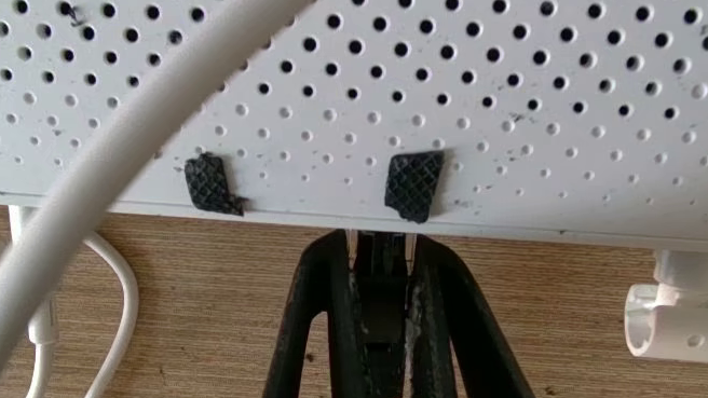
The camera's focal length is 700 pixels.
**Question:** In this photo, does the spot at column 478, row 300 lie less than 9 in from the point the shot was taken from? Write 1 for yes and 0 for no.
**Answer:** 1

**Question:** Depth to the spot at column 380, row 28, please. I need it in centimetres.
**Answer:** About 10.8 cm from the camera.

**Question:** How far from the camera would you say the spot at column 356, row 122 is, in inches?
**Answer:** Maybe 4.3 in.

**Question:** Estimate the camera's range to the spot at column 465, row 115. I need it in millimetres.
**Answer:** Close to 110 mm.

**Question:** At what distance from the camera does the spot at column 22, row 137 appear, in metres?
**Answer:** It's 0.112 m away.

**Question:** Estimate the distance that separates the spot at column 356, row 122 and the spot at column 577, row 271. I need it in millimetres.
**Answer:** I'd say 73 mm.

